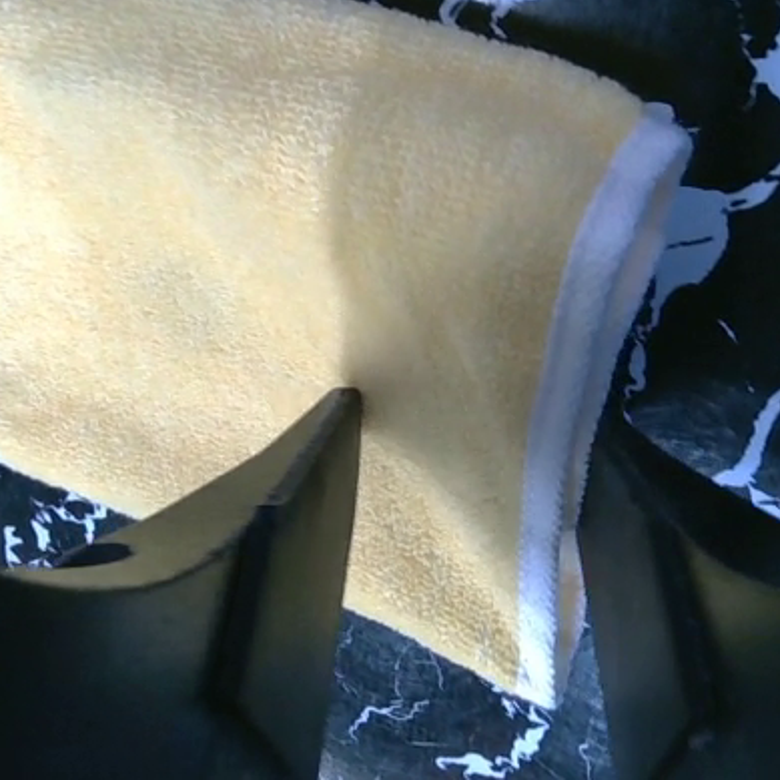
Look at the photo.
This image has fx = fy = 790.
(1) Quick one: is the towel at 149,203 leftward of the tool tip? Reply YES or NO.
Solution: YES.
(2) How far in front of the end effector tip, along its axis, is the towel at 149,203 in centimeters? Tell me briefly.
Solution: Close to 2.3 cm.
